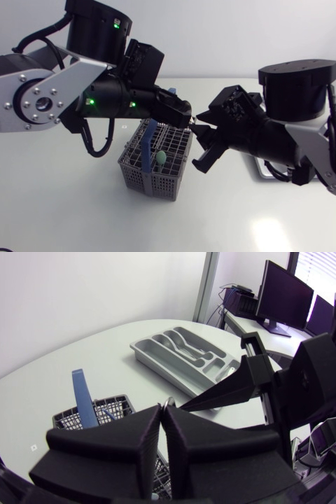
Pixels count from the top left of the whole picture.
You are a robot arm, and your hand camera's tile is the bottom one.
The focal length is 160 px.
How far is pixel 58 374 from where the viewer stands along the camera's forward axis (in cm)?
44.3

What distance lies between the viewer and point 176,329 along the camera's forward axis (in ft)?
2.23

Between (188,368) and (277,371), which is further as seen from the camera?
(188,368)

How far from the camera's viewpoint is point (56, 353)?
1.701 feet

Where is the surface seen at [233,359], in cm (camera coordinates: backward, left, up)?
(-58.2, -25.7, 6.9)

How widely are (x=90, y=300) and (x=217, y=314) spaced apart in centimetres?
119.6

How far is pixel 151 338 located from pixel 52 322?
41.0cm

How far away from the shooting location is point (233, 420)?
1.369ft

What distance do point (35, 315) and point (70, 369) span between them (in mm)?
264

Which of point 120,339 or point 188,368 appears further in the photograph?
point 120,339

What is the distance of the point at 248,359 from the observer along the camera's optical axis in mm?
127

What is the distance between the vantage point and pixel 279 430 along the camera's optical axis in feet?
0.34

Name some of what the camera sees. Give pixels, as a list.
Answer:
- drawer organizer (183, 357)

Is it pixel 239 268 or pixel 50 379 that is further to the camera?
pixel 239 268

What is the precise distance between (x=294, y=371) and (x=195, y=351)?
52.9 centimetres

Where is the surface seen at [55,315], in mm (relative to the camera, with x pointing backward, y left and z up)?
(-473, 441, 235)

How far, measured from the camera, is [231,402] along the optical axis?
0.14 metres

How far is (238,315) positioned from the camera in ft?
3.80
